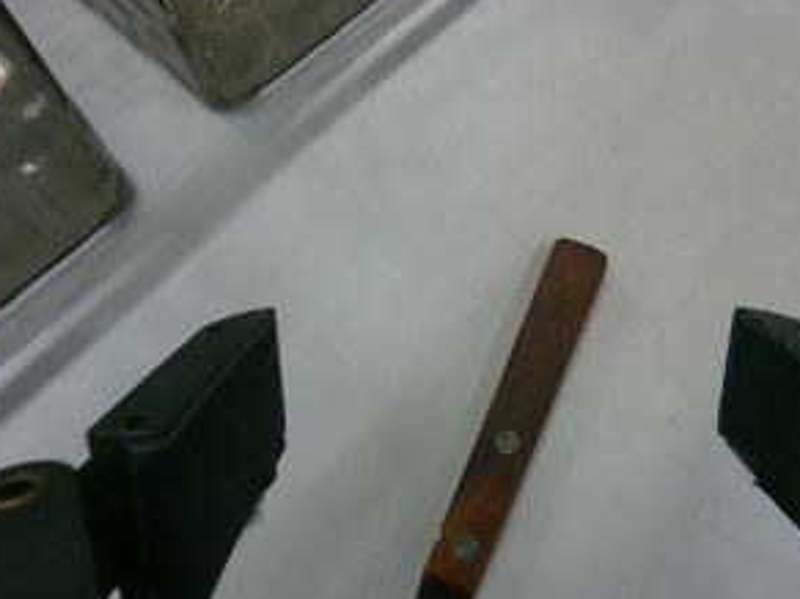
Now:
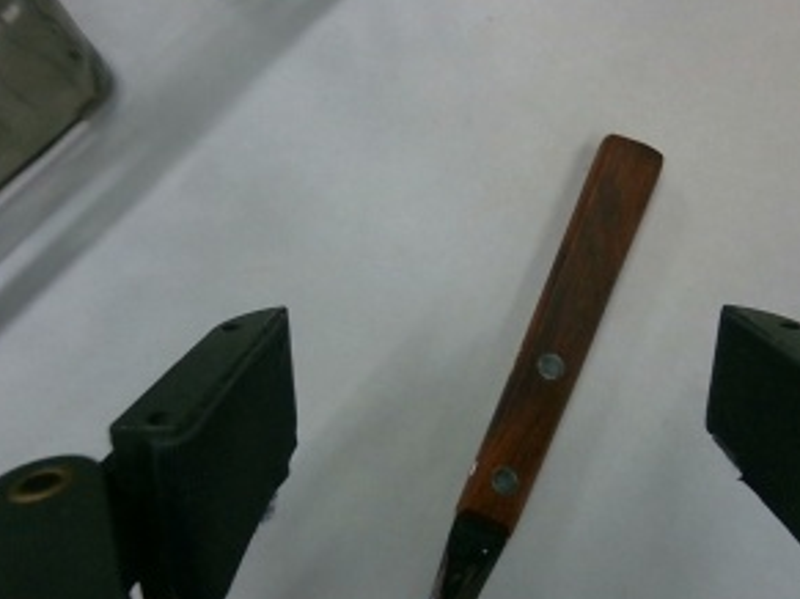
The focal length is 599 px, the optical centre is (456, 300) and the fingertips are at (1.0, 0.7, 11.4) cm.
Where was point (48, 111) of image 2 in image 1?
[77, 218]
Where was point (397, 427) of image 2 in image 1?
[370, 497]
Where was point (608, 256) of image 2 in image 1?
[560, 344]
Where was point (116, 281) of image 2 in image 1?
[124, 364]
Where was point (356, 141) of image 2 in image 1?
[341, 243]
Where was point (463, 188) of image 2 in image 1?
[433, 284]
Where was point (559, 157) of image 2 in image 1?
[517, 258]
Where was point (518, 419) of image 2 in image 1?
[479, 490]
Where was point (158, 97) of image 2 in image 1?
[171, 204]
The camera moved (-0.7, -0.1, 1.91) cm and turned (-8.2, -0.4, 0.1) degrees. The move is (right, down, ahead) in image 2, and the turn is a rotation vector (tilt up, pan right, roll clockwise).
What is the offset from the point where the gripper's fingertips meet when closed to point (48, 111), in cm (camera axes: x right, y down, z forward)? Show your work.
In image 1: (77, 218)
Lens distortion: small
Corrected for the turn = (77, 218) rotated by (8.2, 0.4, -0.1) degrees = (71, 130)
Parallax in x = 71 - 48 = 23 px
Pixels from centre = 71 - 456 = -385 px
Depth = (focal length * move right - pixels from centre * move ahead) / parallax = (599 * (-0.7) - (-385) * 1.91) / 23 = (-419.3 - (-735.35)) / 23 = 316.05 / 23 = 13.7 cm
Right of the camera ≈ -9.5 cm
Down from the camera ≈ -4.4 cm
From the fingertips = (right, down, depth) - fingertips = (-9.5, -4.4, 13.7) - (1.0, 0.7, 11.4) = (-10.5, -5.1, 2.3) cm
Between the fingers? no
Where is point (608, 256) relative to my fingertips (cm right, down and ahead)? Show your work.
In image 1: (560, 344)
Lens distortion: small
Corrected for the turn = (560, 344) rotated by (8.2, 0.4, -0.1) degrees = (564, 258)
Parallax in x = 564 - 608 = -44 px
Pixels from centre = 564 - 456 = 108 px
Depth = (focal length * move right - pixels from centre * move ahead) / parallax = (599 * (-0.7) - 108 * 1.91) / (-44) = (-419.3 - 206.28) / (-44) = -625.58 / (-44) = 14.2 cm
Right of the camera = (x - centre x) * depth / focal length = (608 - 456) * 14.2 / 599 = 3.6 cm
Down from the camera = (y - centre y) * depth / focal length = (256 - 300) * 14.2 / 599 = -1.0 cm
From the fingertips = (right, down, depth) - fingertips = (3.6, -1.0, 14.2) - (1.0, 0.7, 11.4) = (2.6, -1.7, 2.8) cm
Between the fingers? no
